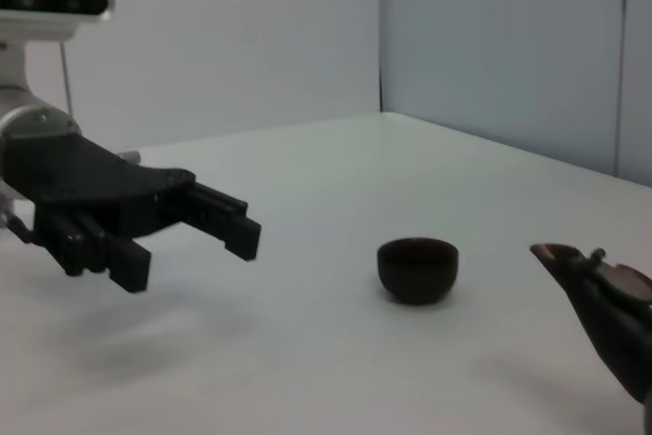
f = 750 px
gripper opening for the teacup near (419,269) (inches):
2
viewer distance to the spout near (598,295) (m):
0.30
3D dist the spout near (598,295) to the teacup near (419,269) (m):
0.16
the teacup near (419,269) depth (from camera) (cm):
44
